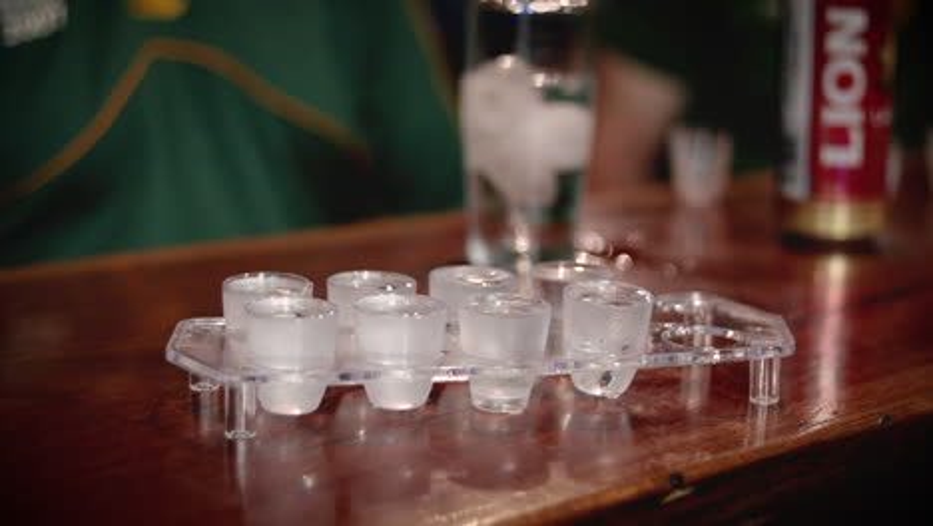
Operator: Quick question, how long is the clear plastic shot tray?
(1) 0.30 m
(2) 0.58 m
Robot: (1)
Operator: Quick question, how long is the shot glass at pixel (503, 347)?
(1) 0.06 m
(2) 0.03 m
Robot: (1)
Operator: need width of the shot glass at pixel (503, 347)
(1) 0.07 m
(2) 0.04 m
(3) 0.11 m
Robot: (2)
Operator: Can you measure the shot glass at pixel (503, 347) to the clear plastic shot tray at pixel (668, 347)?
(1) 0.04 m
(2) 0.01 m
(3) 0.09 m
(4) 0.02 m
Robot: (3)
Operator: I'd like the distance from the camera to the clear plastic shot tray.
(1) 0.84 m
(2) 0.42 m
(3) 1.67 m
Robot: (1)
